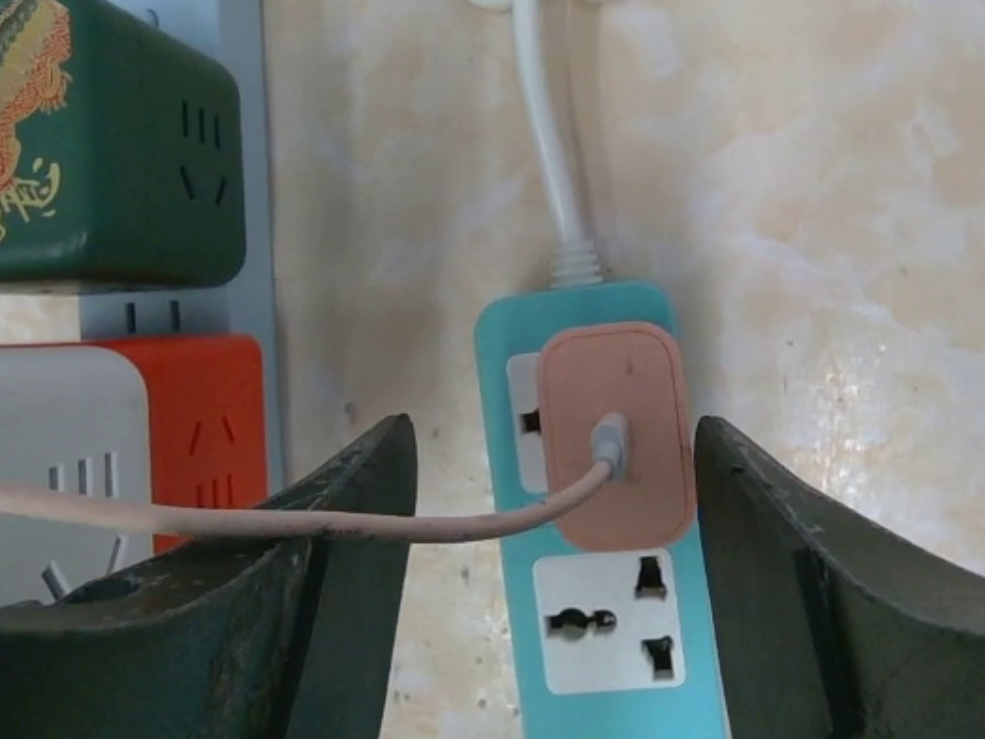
(1) In standard image coordinates, is the x value of the pale blue power strip less than half the image width?
Solution: no
(2) Would a left-to-right scan of this photo reach the green cube located at column 36, row 123 before the pale blue power strip?
Solution: yes
